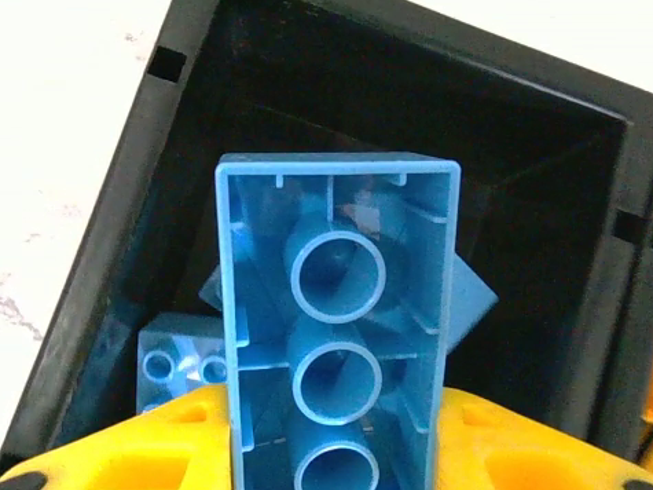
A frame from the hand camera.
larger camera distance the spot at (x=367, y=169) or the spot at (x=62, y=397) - the spot at (x=62, y=397)
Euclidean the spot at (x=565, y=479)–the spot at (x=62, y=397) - 93 mm
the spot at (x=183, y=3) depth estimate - 118 mm
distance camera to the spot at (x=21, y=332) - 182 mm
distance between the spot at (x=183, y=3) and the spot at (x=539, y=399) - 122 mm
